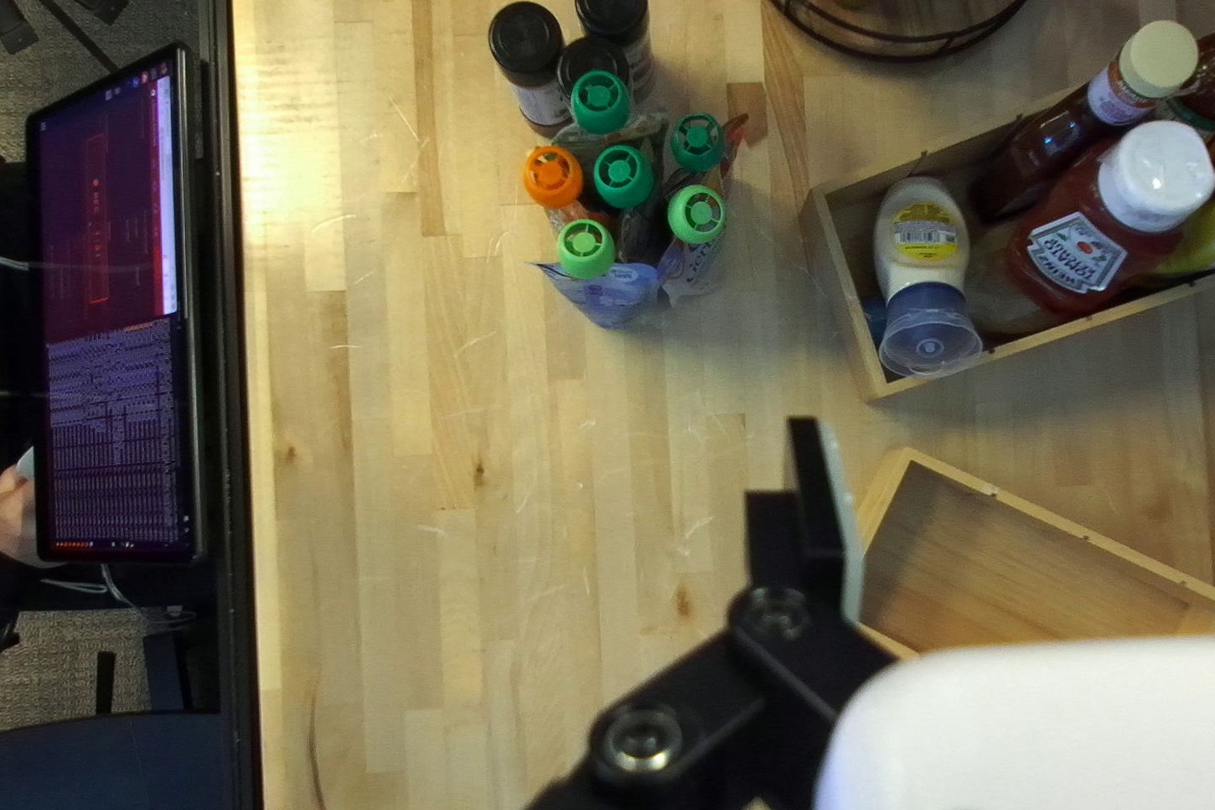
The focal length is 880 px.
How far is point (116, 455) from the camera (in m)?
0.647
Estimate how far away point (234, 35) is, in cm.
63.4
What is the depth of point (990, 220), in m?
0.618
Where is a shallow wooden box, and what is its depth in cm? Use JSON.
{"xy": [842, 202], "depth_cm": 60.7}
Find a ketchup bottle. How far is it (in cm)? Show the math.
Position in the image: (1093, 237)
Edge pixels: (1069, 170), (1159, 263)
Span in pixels = sqrt((1159 - 1069)^2 + (263 - 170)^2) = 129 px
Physical span: about 7.2 cm
Distance = focal length * physical span / span in pixels = 880 * 7.2 / 129 = 49.1 cm
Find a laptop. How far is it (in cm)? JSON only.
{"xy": [99, 806], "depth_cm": 80.7}
